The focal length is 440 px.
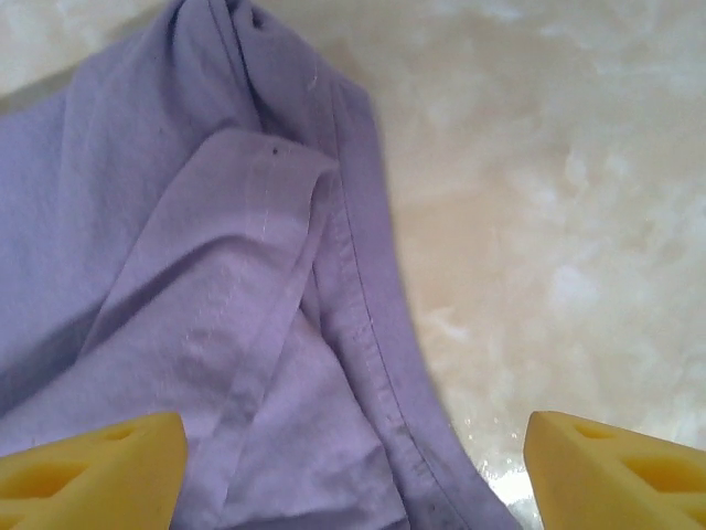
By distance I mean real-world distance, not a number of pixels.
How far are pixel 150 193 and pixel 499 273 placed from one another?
0.439 ft

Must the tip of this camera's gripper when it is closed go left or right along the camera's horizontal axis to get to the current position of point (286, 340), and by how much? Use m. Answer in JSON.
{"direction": "left", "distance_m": 0.026}

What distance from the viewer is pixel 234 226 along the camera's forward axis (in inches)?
5.89

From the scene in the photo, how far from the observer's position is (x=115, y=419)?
0.139 meters

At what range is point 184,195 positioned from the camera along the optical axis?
15.0 centimetres

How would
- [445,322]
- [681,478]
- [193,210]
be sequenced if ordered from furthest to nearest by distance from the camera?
[445,322] > [193,210] > [681,478]

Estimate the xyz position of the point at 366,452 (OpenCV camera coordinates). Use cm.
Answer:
(0.5, 7.3, 17.3)

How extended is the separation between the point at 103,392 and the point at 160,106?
9.9 cm

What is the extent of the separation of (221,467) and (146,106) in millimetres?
131

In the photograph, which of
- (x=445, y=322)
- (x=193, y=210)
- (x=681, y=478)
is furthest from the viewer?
(x=445, y=322)

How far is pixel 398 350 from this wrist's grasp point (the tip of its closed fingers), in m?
0.079

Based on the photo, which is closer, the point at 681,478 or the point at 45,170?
the point at 681,478

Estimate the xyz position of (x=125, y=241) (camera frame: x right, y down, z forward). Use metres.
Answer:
(-0.083, -0.010, 0.157)

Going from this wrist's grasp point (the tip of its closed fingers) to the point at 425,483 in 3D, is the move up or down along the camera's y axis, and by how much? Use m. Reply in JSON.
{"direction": "down", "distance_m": 0.051}

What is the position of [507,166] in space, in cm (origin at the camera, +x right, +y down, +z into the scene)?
(5.9, -4.0, 16.5)

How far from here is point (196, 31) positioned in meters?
0.147

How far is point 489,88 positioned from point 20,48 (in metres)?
0.176

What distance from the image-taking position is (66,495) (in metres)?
0.060

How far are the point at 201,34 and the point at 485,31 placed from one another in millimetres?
103

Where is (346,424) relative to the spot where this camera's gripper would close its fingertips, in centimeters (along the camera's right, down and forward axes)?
(-0.3, 2.6, 7.9)

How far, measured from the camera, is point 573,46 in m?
0.162

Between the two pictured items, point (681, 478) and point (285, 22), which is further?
point (285, 22)

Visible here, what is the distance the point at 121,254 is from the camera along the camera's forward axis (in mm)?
157

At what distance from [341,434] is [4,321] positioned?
13.8 cm

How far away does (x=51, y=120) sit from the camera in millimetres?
160

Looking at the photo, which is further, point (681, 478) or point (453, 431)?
point (453, 431)

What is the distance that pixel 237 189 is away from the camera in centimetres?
14.9
